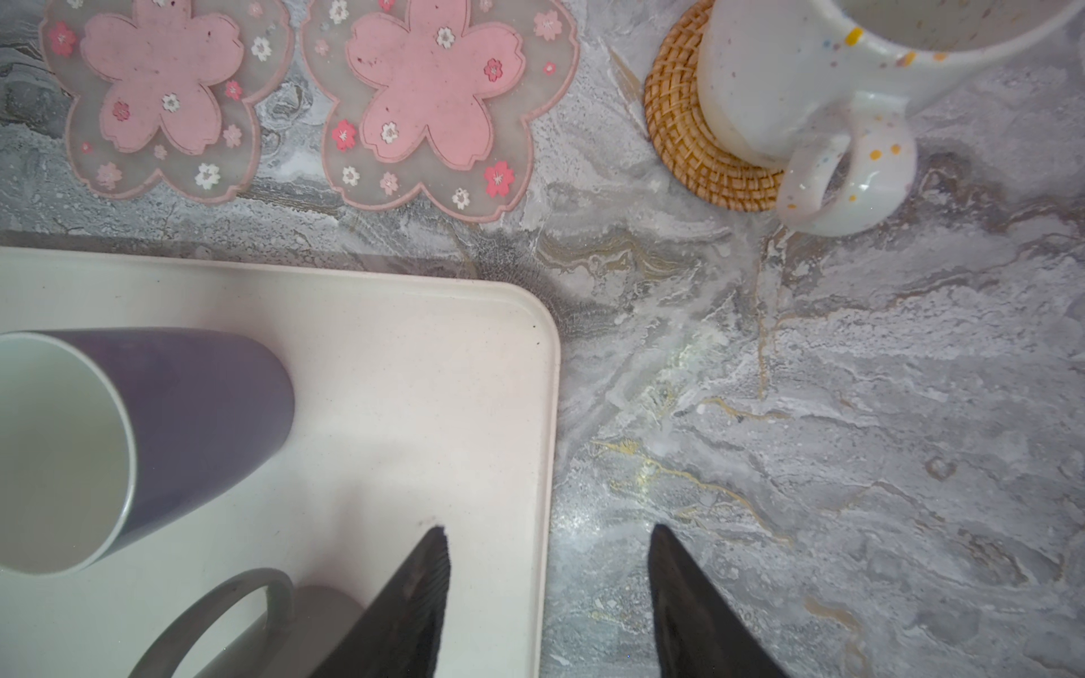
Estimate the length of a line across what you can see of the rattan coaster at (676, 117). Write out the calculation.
Physical size ≈ 9.3 cm
Opposite edges: (668, 34), (739, 211)
Size in the image = √((739 - 668)² + (211 - 34)²) = 191 px
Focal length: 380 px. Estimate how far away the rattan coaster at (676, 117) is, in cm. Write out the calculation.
Distance = focal length · physical size / size in the image = 380 · 9.3 / 191 = 18.5 cm
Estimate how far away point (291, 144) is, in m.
0.219
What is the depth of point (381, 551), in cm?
22.1
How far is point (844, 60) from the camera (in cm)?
10.8
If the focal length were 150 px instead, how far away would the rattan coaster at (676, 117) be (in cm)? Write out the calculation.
Distance = focal length · physical size / size in the image = 150 · 9.3 / 191 = 7.3 cm
